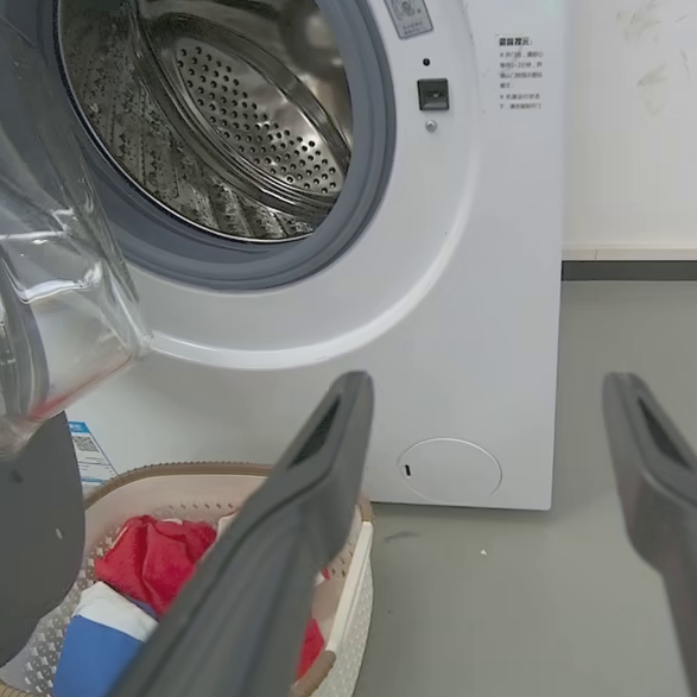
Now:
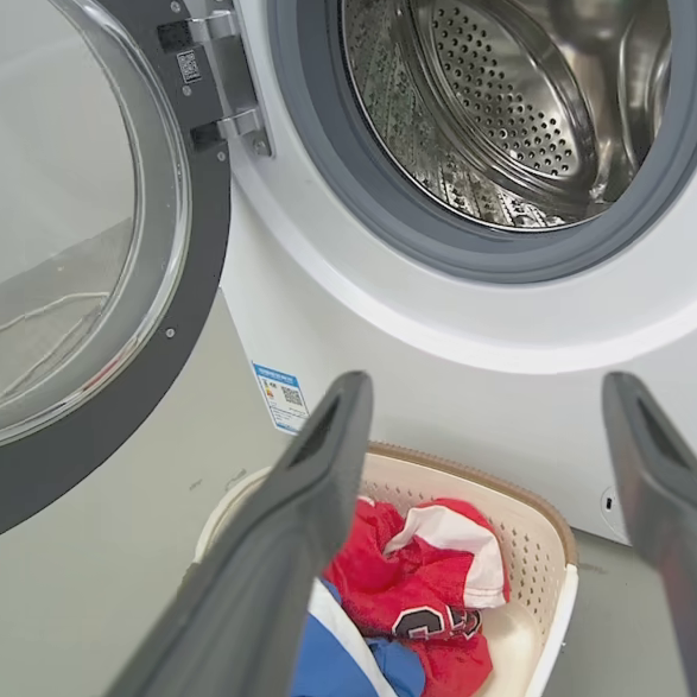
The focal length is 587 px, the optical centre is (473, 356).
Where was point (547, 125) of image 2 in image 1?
[308, 147]
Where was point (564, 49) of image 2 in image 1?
[304, 78]
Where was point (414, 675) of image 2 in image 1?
hidden
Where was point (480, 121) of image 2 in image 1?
[244, 150]
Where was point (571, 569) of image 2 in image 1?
[366, 525]
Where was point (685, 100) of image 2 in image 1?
[366, 109]
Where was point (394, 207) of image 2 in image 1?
[146, 233]
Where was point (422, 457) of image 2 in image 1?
[221, 465]
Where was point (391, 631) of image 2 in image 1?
hidden
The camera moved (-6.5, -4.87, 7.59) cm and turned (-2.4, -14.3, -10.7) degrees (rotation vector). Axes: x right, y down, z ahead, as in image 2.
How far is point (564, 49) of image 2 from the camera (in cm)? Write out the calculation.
Same point in image 1: (304, 78)
Lens distortion: small
Without the rotation = (304, 78) rotated by (2.4, 14.3, 10.7) degrees = (508, 43)
Shift in x = 508 - 564 = -56 px
Pixels from centre = 508 - 473 = 35 px
Depth = (focal length · move right - pixels from centre · move ahead) / shift = (587 · (-6.5) - 35 · 7.59) / (-56) = (-3815.5 - 265.65) / (-56) = -4081.15 / (-56) = 72.9 cm
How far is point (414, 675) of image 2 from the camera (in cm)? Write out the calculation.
Same point in image 1: hidden, so can't triangulate
Depth by eye ≈ 49.0 cm
